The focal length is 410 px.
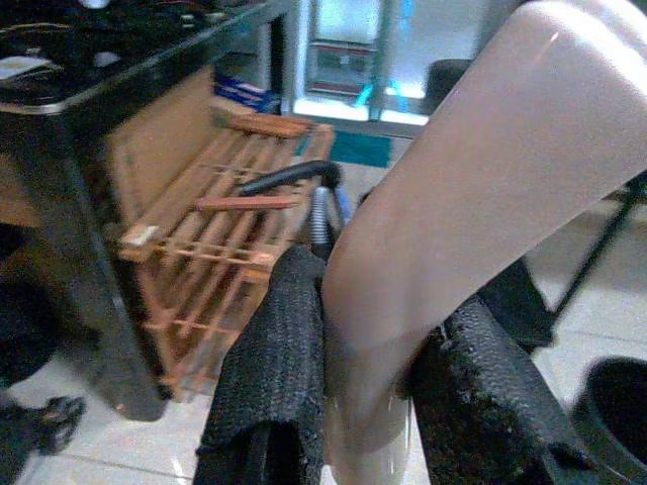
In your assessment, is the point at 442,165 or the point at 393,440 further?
the point at 393,440

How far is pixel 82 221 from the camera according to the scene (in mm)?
582

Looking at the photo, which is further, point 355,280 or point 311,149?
point 311,149

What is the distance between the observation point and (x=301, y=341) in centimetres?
6.1

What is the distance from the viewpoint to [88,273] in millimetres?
647

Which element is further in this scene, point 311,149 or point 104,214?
point 311,149

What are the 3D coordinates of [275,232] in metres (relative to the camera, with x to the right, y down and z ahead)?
(-0.093, -0.012, 0.769)

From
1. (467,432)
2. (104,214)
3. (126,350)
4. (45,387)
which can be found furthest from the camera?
(45,387)

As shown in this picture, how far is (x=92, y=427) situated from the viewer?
34.70 inches

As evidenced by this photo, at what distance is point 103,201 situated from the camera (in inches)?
23.85

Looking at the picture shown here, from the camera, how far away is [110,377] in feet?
2.751

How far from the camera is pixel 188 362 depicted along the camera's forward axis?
959 millimetres

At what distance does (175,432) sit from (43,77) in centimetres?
73.0

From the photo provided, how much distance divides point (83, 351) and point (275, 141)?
718 mm

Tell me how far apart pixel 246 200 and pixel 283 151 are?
295 millimetres

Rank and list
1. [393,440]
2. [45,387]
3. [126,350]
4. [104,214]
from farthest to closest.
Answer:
[45,387], [126,350], [104,214], [393,440]

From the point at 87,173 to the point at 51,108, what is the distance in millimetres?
104

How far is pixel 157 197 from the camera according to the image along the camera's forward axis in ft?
2.492

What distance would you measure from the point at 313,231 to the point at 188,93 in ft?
1.271

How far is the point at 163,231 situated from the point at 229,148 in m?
0.345

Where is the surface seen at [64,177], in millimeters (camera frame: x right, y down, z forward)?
(-342, -81, 531)

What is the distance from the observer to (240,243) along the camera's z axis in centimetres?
74.1

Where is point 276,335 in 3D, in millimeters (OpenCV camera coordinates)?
(-7, 15, 61)
